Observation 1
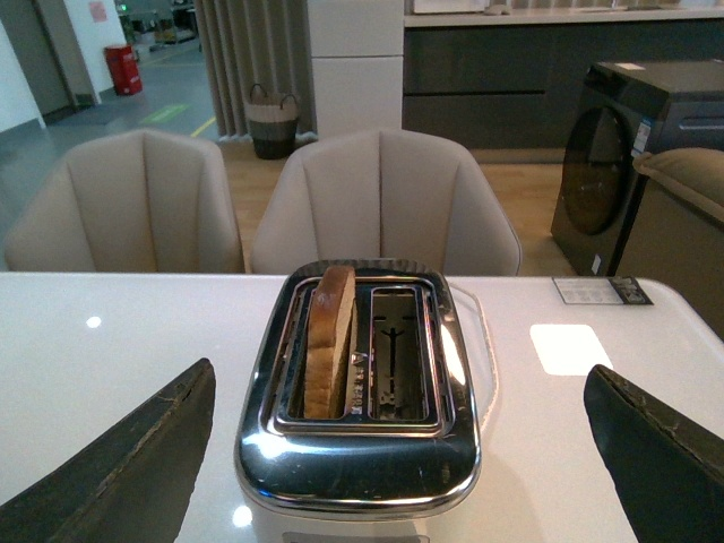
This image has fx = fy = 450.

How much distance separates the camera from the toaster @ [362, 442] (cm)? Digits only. 26.9
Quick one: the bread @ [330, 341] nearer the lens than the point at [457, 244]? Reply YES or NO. YES
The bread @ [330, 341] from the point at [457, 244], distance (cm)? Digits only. 64.1
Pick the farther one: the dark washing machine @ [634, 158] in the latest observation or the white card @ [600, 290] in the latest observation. dark washing machine
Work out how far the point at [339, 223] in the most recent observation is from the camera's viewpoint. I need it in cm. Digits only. 89.8
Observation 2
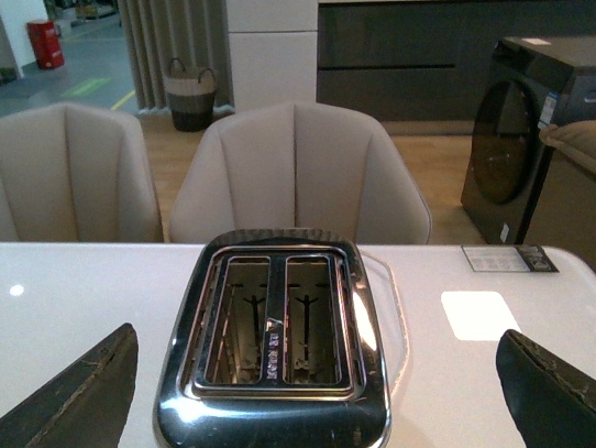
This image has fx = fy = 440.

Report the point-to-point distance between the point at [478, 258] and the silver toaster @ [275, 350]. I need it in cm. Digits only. 54.3
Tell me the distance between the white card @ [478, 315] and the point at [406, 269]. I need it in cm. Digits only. 13.6
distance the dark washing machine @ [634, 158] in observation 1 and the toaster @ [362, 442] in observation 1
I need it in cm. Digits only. 176.3
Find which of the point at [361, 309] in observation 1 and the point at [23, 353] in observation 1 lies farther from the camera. point at [23, 353] in observation 1
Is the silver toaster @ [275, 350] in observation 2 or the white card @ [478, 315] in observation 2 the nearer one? silver toaster
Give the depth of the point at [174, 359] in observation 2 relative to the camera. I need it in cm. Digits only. 30.1
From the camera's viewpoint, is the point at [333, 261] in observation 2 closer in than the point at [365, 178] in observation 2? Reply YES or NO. YES
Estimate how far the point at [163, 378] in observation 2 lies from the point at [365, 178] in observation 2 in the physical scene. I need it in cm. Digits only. 68.5
